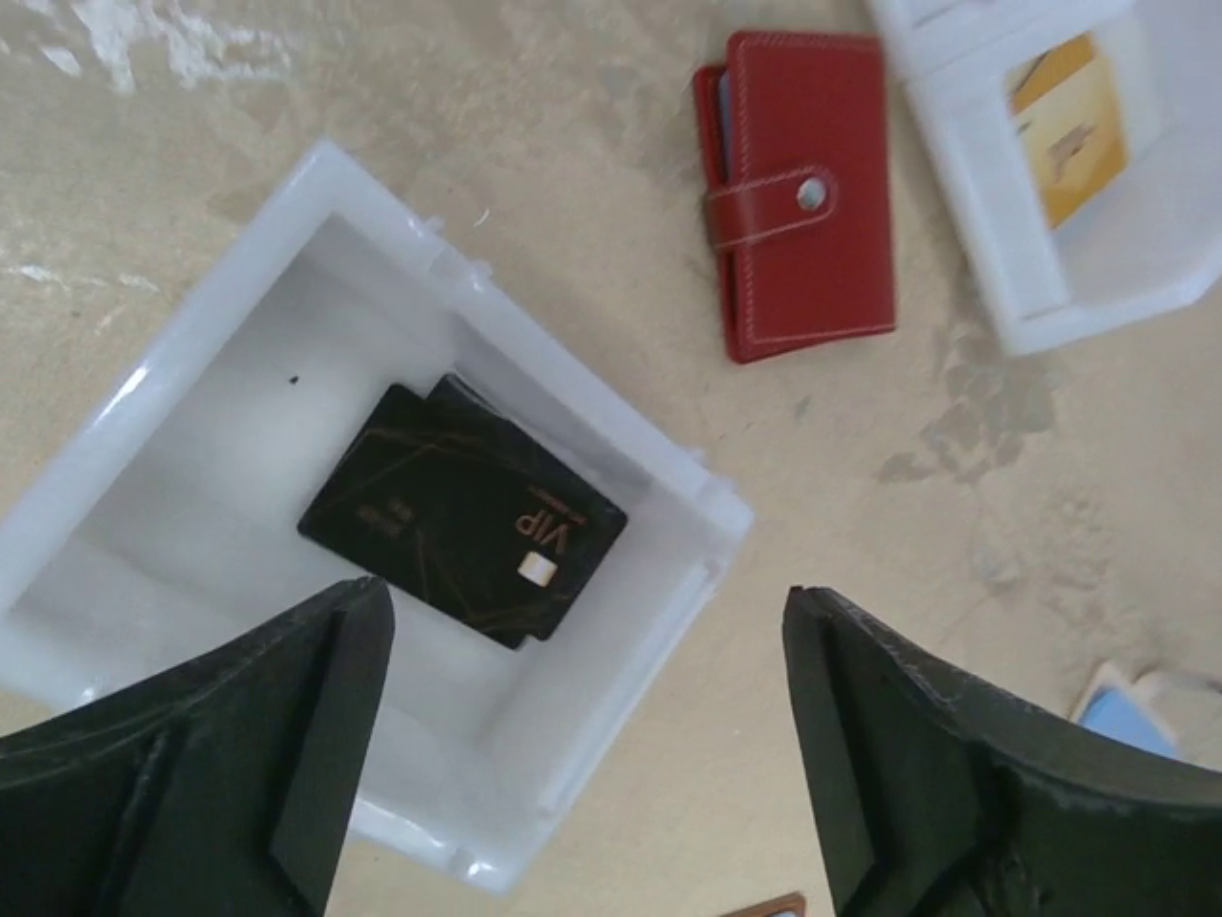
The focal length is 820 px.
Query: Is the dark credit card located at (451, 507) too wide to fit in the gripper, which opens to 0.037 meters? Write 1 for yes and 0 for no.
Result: 1
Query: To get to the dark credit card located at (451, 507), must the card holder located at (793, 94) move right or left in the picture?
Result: Left.
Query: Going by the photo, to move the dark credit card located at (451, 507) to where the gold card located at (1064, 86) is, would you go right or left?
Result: Right.
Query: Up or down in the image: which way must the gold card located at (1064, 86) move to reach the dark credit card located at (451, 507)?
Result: Down.
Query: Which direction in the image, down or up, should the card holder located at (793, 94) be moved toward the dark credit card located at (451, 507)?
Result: Down.
